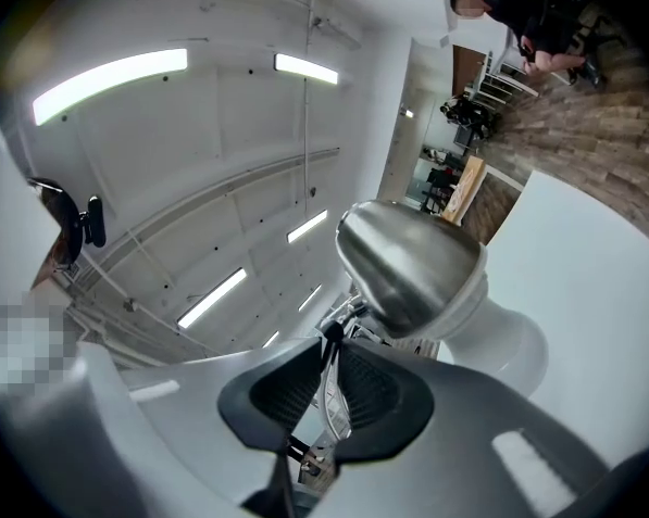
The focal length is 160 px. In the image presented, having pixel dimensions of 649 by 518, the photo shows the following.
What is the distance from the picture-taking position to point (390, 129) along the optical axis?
105.63 inches

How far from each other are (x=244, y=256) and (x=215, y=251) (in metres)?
0.706

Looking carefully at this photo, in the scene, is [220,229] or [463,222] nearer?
[220,229]

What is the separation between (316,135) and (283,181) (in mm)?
1196

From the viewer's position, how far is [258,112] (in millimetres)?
1765

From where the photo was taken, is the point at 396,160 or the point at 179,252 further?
the point at 396,160

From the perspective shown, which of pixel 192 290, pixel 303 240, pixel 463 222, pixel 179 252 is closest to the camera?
pixel 179 252

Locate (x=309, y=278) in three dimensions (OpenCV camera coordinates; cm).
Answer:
(-61.9, 79.5, 660.4)

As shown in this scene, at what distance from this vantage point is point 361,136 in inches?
122.47

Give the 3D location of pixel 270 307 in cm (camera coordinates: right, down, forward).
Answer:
(-182.4, 163.6, 523.8)

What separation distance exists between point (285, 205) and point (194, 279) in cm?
238.4

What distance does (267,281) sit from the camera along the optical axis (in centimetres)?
449.0

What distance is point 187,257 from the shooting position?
2195 millimetres

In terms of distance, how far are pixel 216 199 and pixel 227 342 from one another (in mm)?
4055

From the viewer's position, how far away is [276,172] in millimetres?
2599

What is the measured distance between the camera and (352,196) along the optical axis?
167.84 inches

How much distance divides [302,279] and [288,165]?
4390mm

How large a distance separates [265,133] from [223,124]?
699mm

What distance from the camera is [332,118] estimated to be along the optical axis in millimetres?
2873

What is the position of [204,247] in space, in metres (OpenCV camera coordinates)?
(-1.994, -0.197, 2.400)

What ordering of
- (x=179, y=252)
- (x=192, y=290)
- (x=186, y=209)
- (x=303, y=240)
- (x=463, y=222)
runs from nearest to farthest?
(x=186, y=209)
(x=179, y=252)
(x=192, y=290)
(x=463, y=222)
(x=303, y=240)

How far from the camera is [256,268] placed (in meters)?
3.815
